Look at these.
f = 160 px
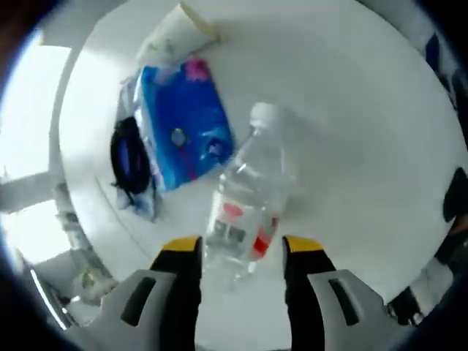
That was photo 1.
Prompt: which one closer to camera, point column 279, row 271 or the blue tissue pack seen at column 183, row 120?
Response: The blue tissue pack seen at column 183, row 120.

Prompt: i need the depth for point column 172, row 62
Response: 120 mm.

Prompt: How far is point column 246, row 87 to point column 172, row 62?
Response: 85 mm.

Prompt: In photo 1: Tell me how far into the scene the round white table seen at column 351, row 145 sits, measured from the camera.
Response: 117 mm.

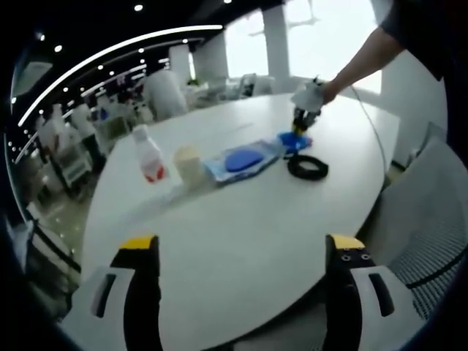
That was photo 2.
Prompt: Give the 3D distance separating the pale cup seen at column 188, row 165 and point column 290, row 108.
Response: 811 mm.

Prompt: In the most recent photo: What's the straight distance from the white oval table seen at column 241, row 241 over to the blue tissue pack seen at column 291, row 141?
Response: 339 mm.

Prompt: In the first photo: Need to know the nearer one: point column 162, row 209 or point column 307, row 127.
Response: Point column 307, row 127.

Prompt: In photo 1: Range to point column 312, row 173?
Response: 133 mm.

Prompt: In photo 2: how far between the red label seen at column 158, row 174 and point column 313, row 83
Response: 415 mm.

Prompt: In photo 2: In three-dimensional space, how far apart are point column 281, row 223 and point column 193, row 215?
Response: 170 mm.

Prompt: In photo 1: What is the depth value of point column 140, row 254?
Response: 252 mm.

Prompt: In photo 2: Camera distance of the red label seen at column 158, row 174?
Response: 283 mm.

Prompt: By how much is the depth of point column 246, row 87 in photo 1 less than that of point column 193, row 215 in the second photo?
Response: 153 mm.

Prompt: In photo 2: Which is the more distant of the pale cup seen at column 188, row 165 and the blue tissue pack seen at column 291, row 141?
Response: The blue tissue pack.

